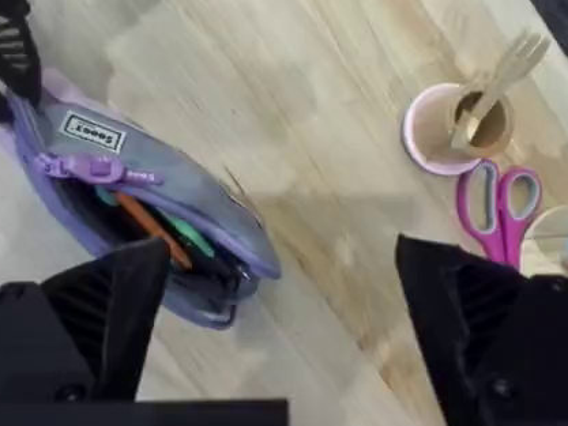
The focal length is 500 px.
Q: Need depth of the pink cup near (458, 125) from the camera. Report lengths in centimeters. Leave out the unit.
A: 38
Q: Does the gap between the lens and the pens near (140, 215) exceed 19cm?
A: Yes
Q: Is the camera more than 20cm away from the spot at pixel (476, 45)?
A: Yes
Q: How far is the spot at pixel (361, 159) from me, looking through this camera (centimeters)? Leave out the unit.
A: 44
Q: Please compare the spot at pixel (228, 237) and the spot at pixel (388, 74) and say which is nearer to the camera.
A: spot at pixel (228, 237)
Q: Determine whether the spot at pixel (168, 389) is positioned at a distance of less than 22cm from the camera.
A: No
Q: Can you tell me whether the spot at pixel (249, 240) or the spot at pixel (387, 100) is closer to the camera?
A: spot at pixel (249, 240)
